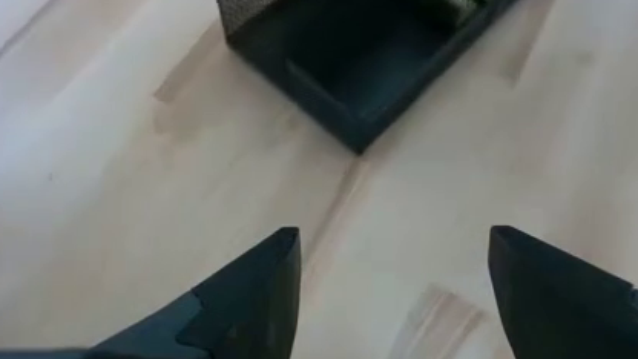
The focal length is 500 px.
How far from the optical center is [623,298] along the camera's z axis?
0.069 metres

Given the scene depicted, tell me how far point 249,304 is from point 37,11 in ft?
0.999

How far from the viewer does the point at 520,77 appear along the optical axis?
0.933 feet

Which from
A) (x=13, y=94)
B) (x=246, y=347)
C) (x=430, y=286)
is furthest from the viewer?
(x=13, y=94)

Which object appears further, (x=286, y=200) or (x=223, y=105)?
(x=223, y=105)

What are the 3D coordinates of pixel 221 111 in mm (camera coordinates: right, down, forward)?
(-53, -38, 276)

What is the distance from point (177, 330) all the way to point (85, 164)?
0.743 feet

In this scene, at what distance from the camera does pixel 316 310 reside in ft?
0.770

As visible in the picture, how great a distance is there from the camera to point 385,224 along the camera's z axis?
0.821ft

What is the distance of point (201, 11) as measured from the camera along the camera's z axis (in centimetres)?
30.3

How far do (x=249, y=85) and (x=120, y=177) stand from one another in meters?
0.084

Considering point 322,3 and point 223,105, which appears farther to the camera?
point 322,3

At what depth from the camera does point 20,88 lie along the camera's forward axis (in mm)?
283

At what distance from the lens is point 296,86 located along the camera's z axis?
0.256 meters

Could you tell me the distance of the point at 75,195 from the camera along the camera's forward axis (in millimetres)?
258

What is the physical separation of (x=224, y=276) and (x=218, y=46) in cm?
23.5

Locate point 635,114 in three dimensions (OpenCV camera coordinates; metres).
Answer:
(0.184, -0.038, 0.274)

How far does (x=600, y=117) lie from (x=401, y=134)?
11.7cm

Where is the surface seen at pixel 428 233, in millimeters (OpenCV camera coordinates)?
(55, 27, 248)

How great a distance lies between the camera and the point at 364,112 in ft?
0.887

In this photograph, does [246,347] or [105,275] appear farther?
[105,275]

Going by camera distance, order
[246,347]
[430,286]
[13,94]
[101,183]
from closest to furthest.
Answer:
[246,347] → [430,286] → [101,183] → [13,94]

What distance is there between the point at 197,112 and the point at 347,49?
92 mm
